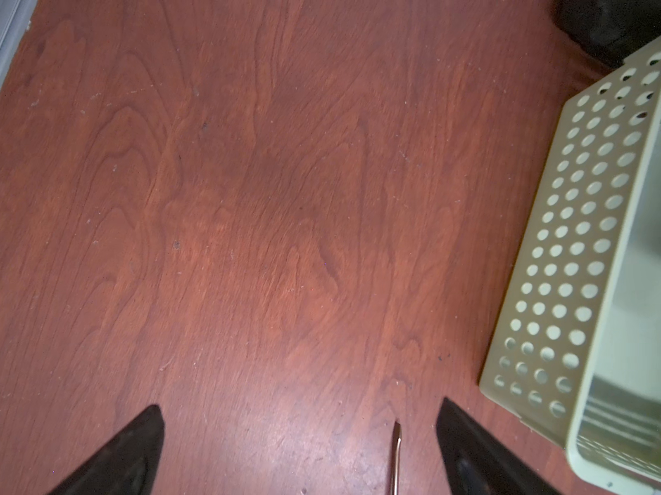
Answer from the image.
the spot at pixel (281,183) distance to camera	9 inches
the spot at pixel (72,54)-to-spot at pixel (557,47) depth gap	4 inches
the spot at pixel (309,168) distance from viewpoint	9 inches
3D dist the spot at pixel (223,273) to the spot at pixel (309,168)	4 inches
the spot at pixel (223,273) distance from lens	8 inches
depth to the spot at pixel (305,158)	9 inches
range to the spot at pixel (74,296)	7 inches
